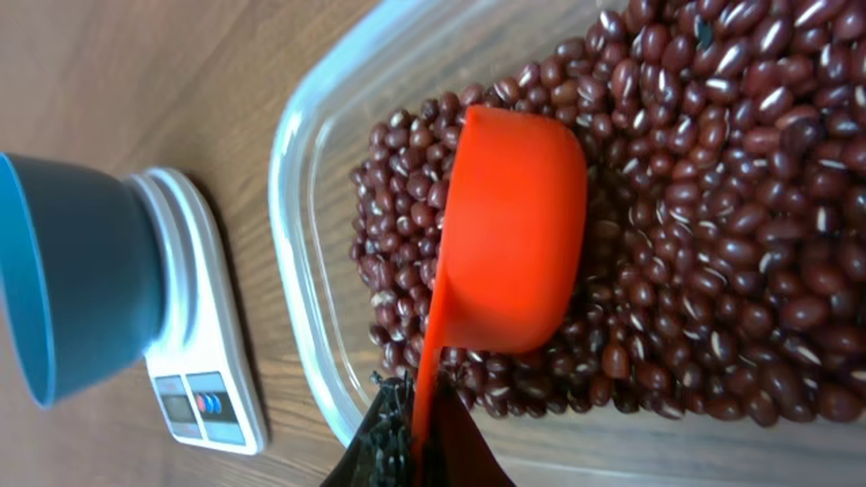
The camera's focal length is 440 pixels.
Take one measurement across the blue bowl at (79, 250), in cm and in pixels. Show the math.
Real size ~ 13.7 cm
Edges: (81, 168), (81, 388)
Apparent size = 388 - 168 = 220 px
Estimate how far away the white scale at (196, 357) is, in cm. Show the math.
Real size ~ 21.3 cm
Edges: (151, 169), (219, 449)
Apparent size = sqrt((219 - 151)**2 + (449 - 169)**2) = 288 px
Depth = focal length * real size / apparent size = 440 * 21.3 / 288 = 32.5 cm
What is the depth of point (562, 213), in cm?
9.1
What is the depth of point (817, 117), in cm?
7.9
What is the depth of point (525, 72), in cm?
11.7
